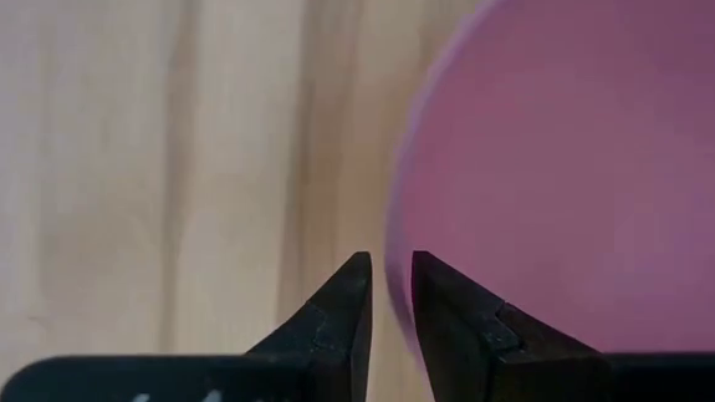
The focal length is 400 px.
* **viewer distance to the surface at (27, 322):** 158 mm.
* **the surface at (41, 102) depth from viewpoint:** 145 mm.
* **Euclidean distance the surface at (193, 265) to the surface at (121, 299):** 32 mm.
* **camera depth of the surface at (167, 6):** 144 mm.
* **lens-to-surface at (343, 37) distance:** 152 mm.
* **camera-to-surface at (170, 51) distance:** 147 mm.
* **lens-to-surface at (121, 299) distance:** 161 mm.
